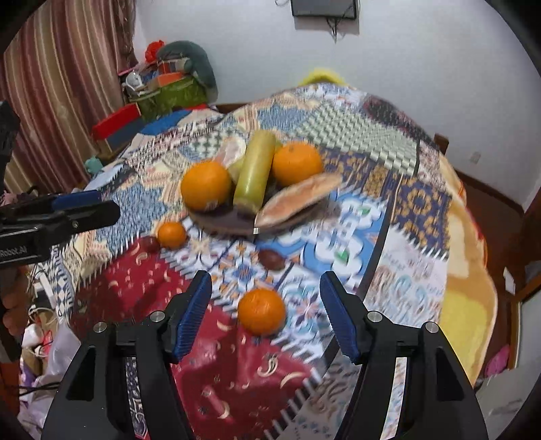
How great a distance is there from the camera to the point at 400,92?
3.026ft

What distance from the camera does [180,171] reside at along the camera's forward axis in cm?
31.6

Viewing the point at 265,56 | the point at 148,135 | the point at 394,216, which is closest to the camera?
the point at 394,216

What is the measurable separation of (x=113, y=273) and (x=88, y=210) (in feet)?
0.414

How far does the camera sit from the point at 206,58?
1.203 metres

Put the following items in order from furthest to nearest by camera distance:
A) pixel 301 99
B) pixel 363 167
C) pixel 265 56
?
pixel 265 56, pixel 301 99, pixel 363 167

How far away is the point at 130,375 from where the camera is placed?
11.7 centimetres

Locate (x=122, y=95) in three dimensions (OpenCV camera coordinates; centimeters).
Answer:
(-123.5, -112.2, 125.7)

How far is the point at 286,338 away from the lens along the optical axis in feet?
0.477

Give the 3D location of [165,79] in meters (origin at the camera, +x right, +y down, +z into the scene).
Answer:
(-0.723, -1.067, 1.138)

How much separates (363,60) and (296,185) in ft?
4.274

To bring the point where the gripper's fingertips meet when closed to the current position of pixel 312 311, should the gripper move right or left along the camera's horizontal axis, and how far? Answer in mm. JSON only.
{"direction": "right", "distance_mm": 38}

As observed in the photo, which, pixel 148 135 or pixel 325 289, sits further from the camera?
pixel 148 135

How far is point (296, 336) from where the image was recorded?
0.477 ft

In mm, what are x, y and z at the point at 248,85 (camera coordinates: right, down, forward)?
(-125, -1062, 1351)

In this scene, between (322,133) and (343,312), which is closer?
(343,312)

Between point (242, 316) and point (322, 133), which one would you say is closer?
point (242, 316)

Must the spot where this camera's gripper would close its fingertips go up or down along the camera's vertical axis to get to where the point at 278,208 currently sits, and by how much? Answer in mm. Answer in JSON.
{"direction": "up", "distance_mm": 53}

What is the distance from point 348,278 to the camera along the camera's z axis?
0.173 metres

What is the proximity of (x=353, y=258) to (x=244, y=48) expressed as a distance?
161.0 centimetres

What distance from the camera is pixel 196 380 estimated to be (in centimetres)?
11.9

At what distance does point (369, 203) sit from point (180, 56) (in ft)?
5.719

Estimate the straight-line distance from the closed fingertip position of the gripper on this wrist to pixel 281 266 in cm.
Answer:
6.1

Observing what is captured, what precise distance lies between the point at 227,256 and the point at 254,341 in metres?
0.090

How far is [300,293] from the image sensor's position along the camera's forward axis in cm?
17.1

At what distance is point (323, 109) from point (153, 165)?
0.411 m

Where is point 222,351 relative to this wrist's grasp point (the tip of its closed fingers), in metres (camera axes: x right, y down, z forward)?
(-0.033, 0.062, 0.010)
